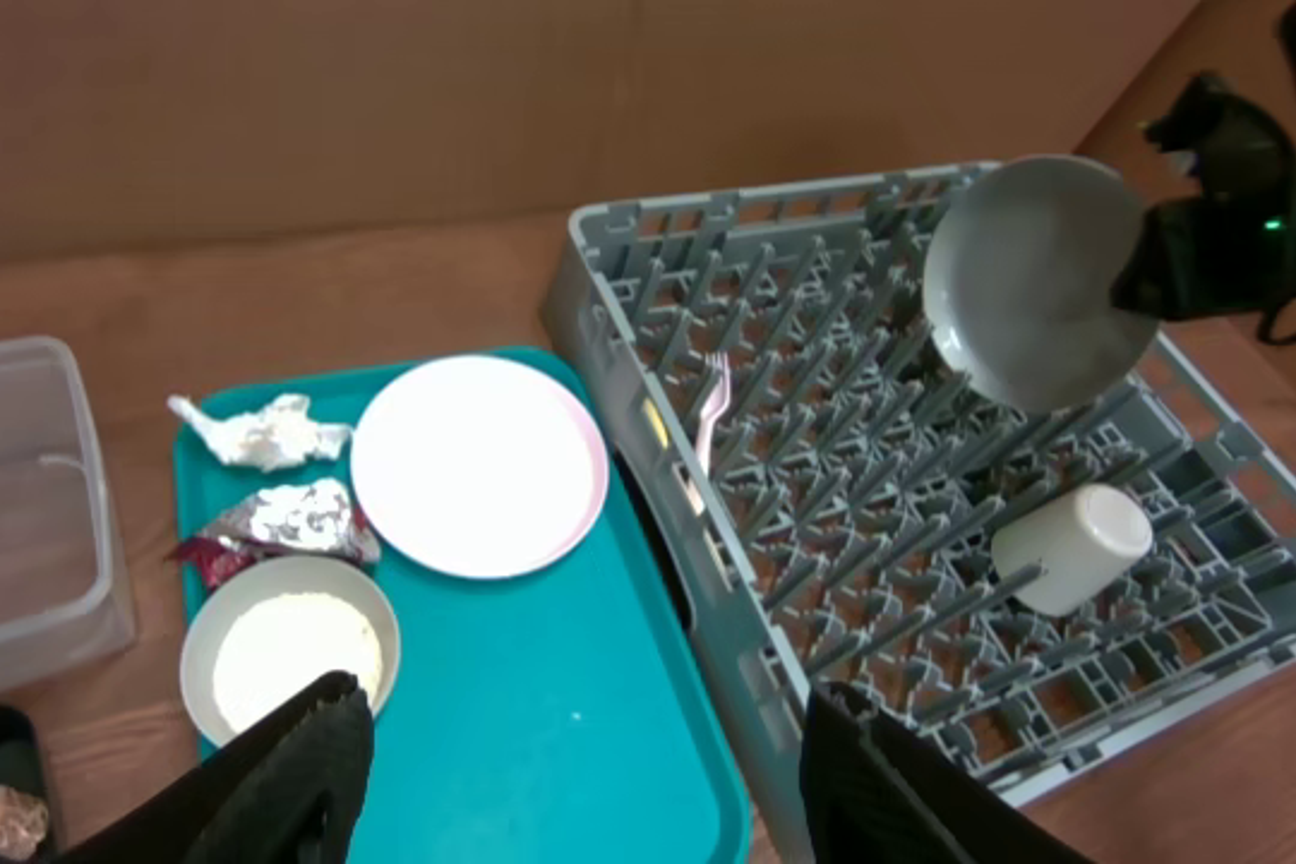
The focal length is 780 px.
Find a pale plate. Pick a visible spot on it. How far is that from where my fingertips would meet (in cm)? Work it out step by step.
Where the fingertips would meet: at (580, 710), depth ≈ 9.5 cm
Pale plate: at (476, 445), depth ≈ 59.4 cm
Ahead = object depth − fingertip depth = 59.4 − 9.5 = 49.9 cm
Right of the fingertips ≈ -8.4 cm
Down from the fingertips ≈ -2.5 cm
Total distance = √(ahead² + right² + down²) = √(49.9² + (-8.4)² + (-2.5)²) = 50.7 cm
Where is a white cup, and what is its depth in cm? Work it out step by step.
Pixel: (1083, 536)
Edge pixels: (1046, 505), (1102, 589)
Span in the image = √((1102 − 1046)² + (589 − 505)²) = 101 px
Actual span ≈ 6.7 cm
Distance = focal length × actual span / span in the image = 780 × 6.7 / 101 = 51.7 cm
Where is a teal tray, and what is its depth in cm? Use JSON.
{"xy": [550, 759], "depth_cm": 48.4}
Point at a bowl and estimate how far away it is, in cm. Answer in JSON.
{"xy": [294, 574], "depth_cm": 48.1}
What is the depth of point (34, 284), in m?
0.604
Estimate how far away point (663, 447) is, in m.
0.537
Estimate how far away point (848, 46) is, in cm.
70.9
